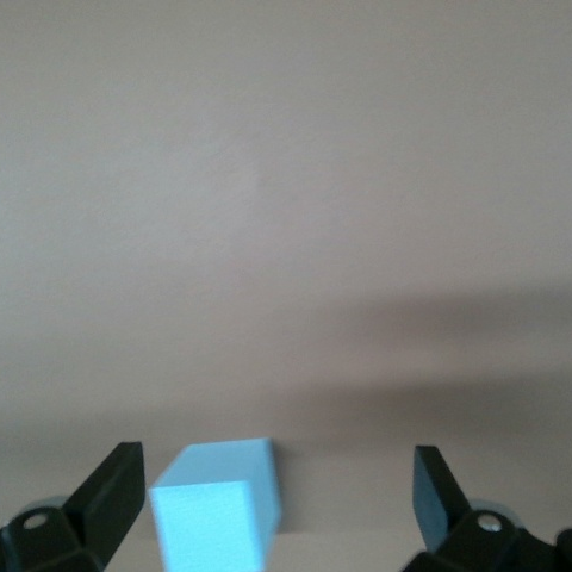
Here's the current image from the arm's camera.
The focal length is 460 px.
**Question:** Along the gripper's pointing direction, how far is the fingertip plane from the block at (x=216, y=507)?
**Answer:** 10.0 centimeters along the approach axis.

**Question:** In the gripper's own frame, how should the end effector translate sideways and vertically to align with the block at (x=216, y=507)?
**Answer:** Shift 4.6 centimeters left and 8.2 centimeters down.

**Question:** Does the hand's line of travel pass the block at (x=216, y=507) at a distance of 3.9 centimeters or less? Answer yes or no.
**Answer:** No.

